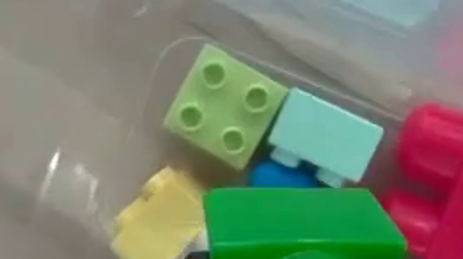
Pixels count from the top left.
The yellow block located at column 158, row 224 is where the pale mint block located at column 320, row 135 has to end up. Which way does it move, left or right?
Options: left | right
left
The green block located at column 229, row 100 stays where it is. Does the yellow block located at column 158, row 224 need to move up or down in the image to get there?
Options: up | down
up
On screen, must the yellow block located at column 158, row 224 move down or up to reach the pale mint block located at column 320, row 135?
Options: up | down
up
